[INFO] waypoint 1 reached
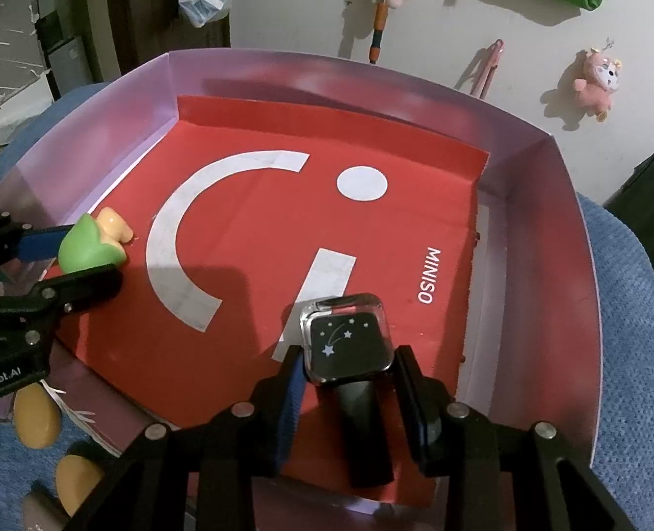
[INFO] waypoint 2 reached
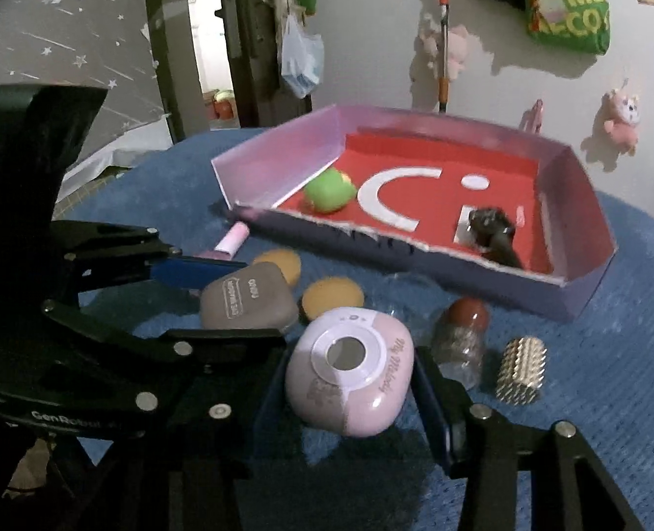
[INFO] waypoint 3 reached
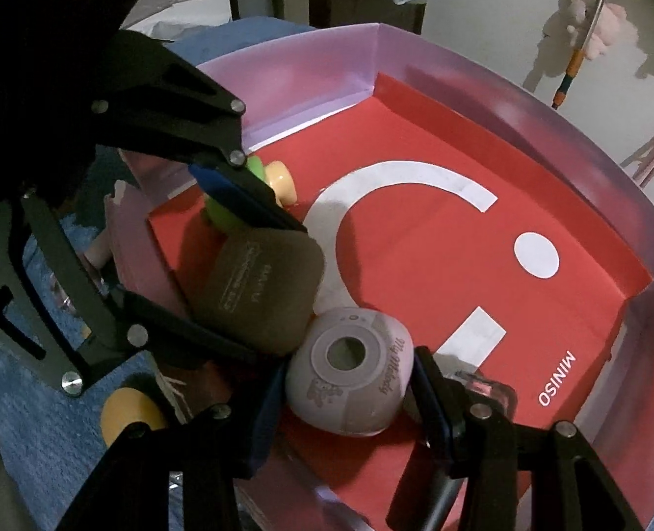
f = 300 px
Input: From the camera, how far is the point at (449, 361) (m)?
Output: about 0.126 m
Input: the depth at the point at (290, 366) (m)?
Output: about 0.108 m
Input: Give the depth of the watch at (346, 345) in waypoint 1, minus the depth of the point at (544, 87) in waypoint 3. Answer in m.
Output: -0.600 m
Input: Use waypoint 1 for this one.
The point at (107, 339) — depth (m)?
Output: about 0.125 m
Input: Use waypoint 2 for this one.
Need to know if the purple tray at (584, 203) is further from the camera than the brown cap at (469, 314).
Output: yes
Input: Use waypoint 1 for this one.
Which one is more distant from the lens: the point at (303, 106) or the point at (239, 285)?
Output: the point at (303, 106)
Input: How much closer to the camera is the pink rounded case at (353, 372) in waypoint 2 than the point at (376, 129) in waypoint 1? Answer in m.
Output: 0.093 m
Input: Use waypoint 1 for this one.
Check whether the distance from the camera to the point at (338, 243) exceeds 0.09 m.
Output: yes
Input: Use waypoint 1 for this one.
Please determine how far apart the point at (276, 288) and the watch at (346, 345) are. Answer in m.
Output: about 0.054 m
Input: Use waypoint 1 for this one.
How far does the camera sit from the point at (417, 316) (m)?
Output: about 0.141 m
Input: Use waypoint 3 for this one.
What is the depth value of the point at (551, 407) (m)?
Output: about 0.106 m
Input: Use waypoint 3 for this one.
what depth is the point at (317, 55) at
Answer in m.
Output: about 0.190 m
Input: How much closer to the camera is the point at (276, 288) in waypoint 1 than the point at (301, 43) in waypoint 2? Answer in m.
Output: 0.633 m
